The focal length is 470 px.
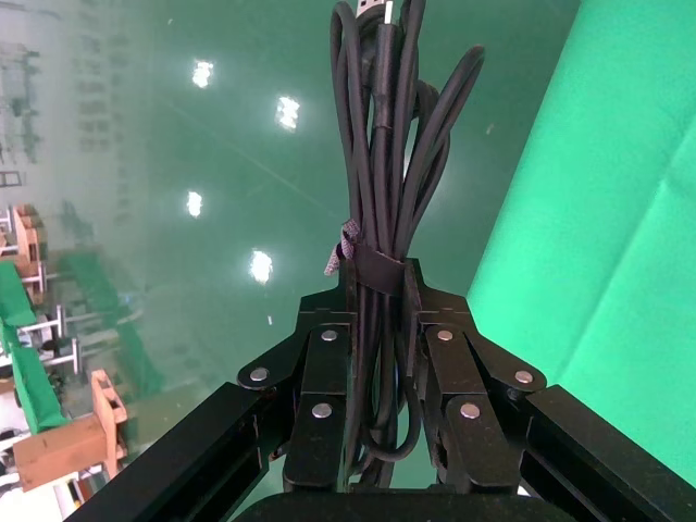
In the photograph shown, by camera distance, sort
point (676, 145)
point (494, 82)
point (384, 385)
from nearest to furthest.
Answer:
point (384, 385), point (676, 145), point (494, 82)

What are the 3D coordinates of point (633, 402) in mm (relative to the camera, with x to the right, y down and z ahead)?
(253, 126, 411)

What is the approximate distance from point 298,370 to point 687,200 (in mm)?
368

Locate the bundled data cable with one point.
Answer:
[381, 152]

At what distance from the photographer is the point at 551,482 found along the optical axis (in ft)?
0.317

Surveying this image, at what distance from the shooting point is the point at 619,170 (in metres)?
0.385

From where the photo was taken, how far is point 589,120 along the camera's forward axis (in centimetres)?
39.4

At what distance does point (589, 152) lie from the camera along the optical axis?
1.309 feet

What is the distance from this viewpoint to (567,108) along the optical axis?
406mm

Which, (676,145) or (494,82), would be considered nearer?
(676,145)

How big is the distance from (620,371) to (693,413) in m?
0.060

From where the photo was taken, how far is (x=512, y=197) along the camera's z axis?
1.508 ft

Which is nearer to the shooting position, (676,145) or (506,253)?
(676,145)

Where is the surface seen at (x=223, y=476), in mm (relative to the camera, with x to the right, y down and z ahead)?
(-24, 42, 92)

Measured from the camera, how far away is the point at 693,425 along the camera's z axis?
14.94 inches

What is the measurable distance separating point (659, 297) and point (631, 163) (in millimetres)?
111

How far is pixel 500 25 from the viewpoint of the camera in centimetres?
43.6

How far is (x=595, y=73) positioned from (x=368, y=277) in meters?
0.343
